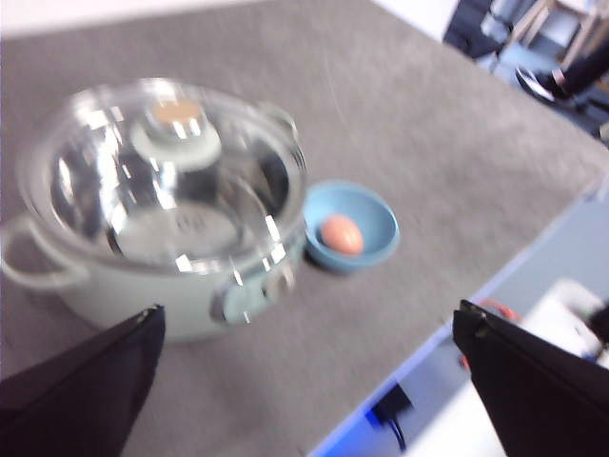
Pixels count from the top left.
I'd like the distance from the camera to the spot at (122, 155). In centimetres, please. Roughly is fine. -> 41 centimetres, roughly.
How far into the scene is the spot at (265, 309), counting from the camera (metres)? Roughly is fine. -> That's 0.46 metres.
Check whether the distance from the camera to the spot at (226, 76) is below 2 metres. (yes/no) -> Yes
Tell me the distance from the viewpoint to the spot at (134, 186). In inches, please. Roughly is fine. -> 17 inches from the camera.
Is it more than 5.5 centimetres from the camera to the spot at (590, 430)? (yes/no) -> Yes
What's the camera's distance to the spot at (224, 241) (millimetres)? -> 449 millimetres or so.
